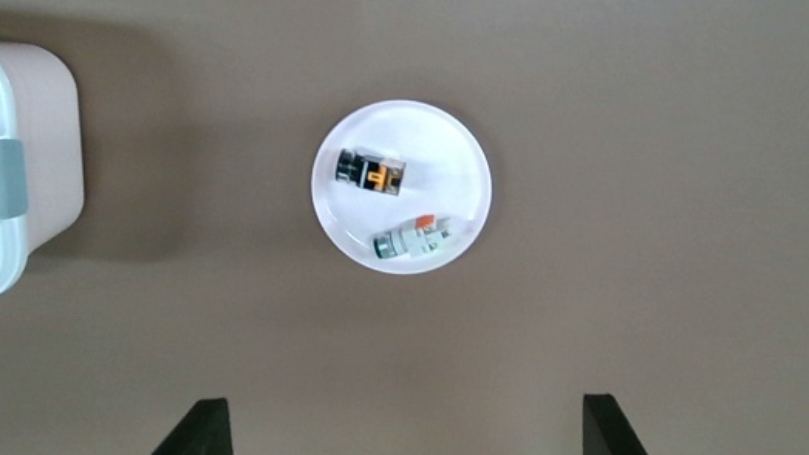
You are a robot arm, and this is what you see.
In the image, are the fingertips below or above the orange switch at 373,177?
Below.
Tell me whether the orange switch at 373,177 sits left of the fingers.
Yes.
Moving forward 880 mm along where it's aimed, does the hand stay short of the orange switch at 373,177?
No.
